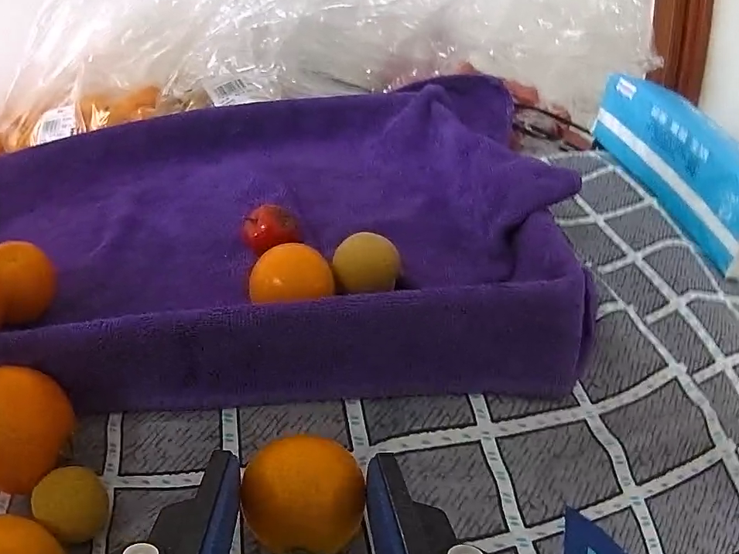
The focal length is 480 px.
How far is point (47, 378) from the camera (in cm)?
14.2
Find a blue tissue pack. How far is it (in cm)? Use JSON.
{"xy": [698, 175], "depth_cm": 18.7}
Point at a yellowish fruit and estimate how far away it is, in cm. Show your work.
Pixel: (367, 261)
Endpoints: (330, 263), (401, 263)
Span in pixels = 401 - 330 = 71 px
Real span ≈ 2.6 cm
Distance from the camera = focal length * real span / span in pixels = 480 * 2.6 / 71 = 17.6 cm
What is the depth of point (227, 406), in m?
0.162
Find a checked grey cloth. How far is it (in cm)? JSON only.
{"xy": [682, 438], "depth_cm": 12.4}
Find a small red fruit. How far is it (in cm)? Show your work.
Pixel: (268, 227)
Endpoints: (242, 237), (295, 218)
Span in pixels = sqrt((295 - 242)^2 + (237 - 218)^2) = 56 px
Real span ≈ 2.4 cm
Distance from the camera = focal length * real span / span in pixels = 480 * 2.4 / 56 = 20.6 cm
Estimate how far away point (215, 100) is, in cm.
31.2
